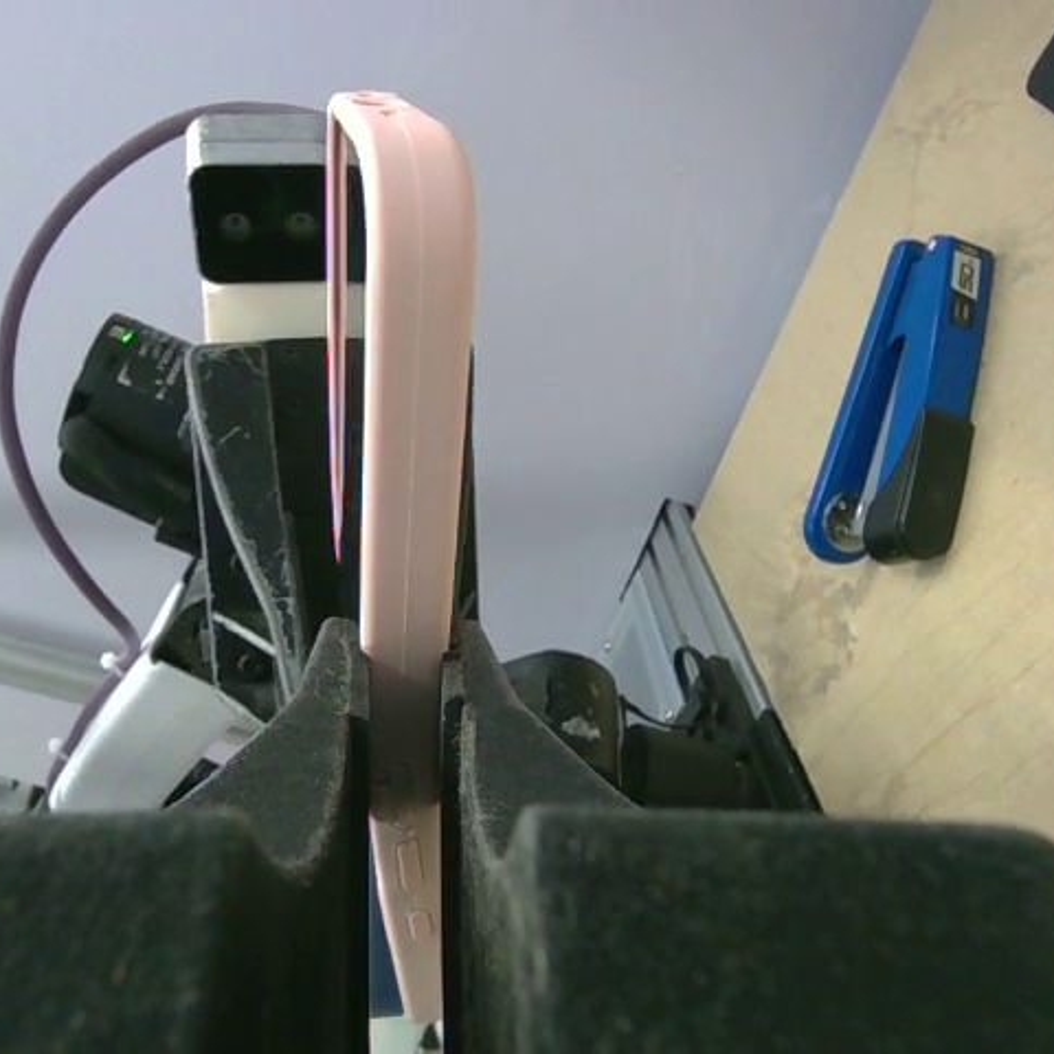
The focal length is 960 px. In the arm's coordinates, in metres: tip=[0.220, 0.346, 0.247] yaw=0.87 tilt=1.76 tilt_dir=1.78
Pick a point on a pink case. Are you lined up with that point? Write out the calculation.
Pink case: at (411, 159)
Spot straight below the gripper: right of the image
Gap right in the image ~ 0.061 m, ignoring height (the point only appears left of the landing spot because of the viewpoint)
Gap up in the image ~ -0.044 m
Image right, in the arm's axes = (cos(yaw), sin(yaw)) = (cos(0.87), sin(0.87)) = (0.645, 0.764)
Image up, in the arm's axes = (-sin(yaw), cos(yaw)) = (-0.764, 0.645)
Move = gap right * image right + gap up * image up = 0.061 * (0.645, 0.764) + (-0.044) * (-0.764, 0.645) = (0.073, 0.018) m
Goal = tip + move = (0.220, 0.346) + (0.073, 0.018) = (0.293, 0.364) m
Length of the move = sqrt(0.073**2 + 0.018**2) = 0.075 m
Lined up (within 0.02 m)? 0.075 >= 0.02, so no
